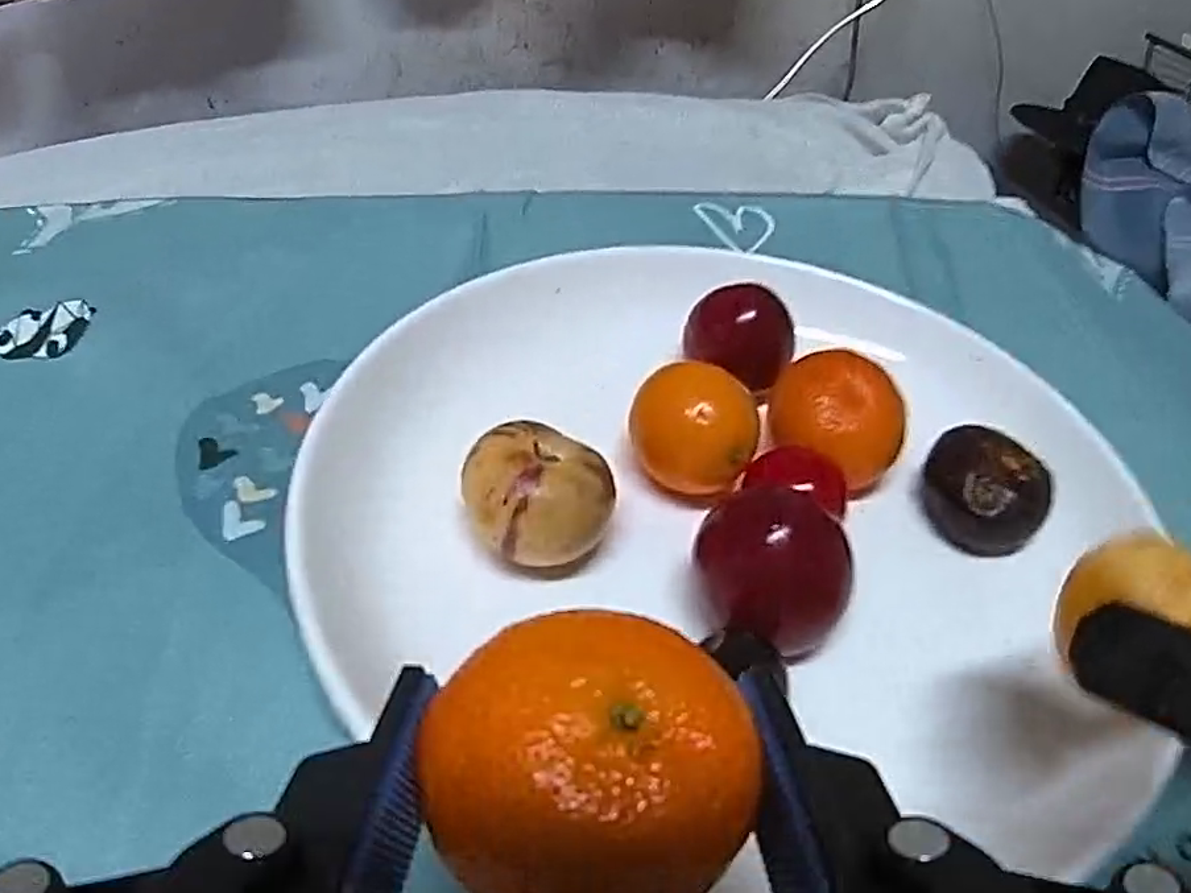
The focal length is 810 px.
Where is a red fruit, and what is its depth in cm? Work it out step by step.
Pixel: (769, 553)
Edges: (699, 531), (847, 598)
Apparent size = sqrt((847 - 699)^2 + (598 - 531)^2) = 162 px
True size: about 4.0 cm
Depth = focal length * true size / apparent size = 810 * 4.0 / 162 = 20.0 cm
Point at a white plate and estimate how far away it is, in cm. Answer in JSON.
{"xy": [938, 678], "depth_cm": 19.9}
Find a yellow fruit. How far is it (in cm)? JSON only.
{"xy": [1144, 571], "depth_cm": 12.1}
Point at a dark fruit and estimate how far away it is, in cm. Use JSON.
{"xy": [981, 488], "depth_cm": 22.3}
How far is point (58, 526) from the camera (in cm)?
21.2
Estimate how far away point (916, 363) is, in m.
0.284
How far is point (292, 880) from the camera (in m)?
0.072
